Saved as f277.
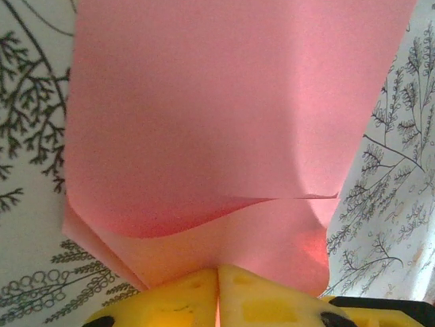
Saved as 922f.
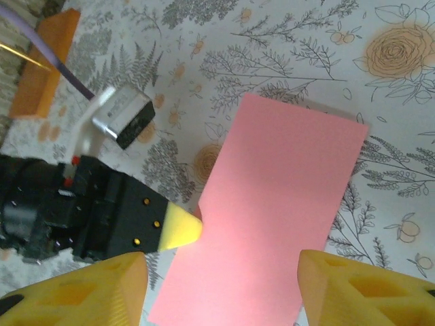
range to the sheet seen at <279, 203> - 0.21 metres
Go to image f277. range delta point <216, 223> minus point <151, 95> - 0.02 metres
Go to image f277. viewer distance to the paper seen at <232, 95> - 0.07 metres
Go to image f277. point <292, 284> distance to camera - 0.12 metres
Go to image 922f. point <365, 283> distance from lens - 0.07 metres
